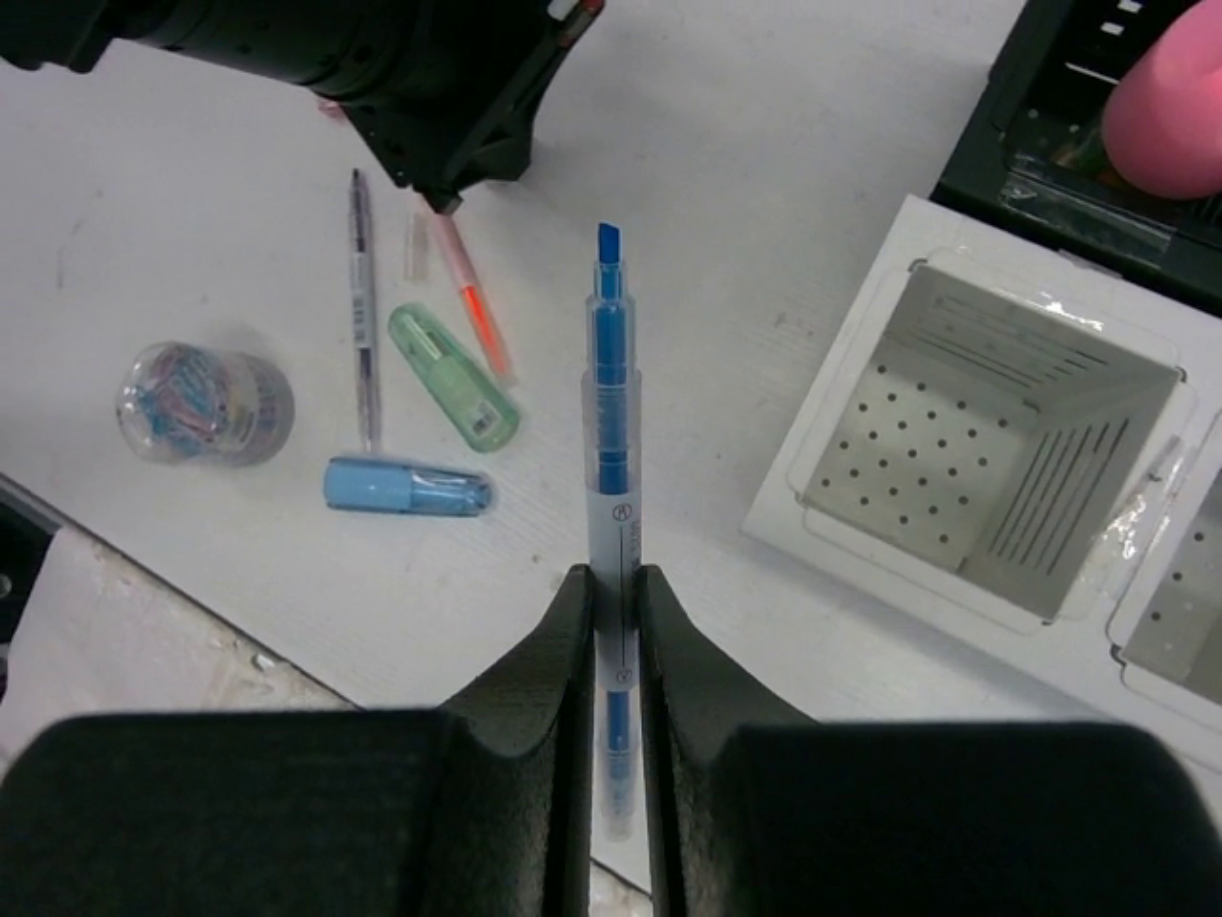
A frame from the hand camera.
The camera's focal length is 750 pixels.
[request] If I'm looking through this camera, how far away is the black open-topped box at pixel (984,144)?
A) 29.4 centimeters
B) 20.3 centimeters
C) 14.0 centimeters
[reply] B
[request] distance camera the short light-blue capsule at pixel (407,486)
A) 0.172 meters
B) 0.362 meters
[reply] B
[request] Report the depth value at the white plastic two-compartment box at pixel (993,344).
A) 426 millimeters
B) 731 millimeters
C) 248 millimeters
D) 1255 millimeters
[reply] C
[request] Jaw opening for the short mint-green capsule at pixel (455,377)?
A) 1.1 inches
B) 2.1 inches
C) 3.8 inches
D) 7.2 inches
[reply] A
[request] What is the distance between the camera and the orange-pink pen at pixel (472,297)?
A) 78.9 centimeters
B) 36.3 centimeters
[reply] B
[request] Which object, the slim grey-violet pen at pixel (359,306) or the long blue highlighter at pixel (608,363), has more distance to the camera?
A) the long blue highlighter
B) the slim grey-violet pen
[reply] B
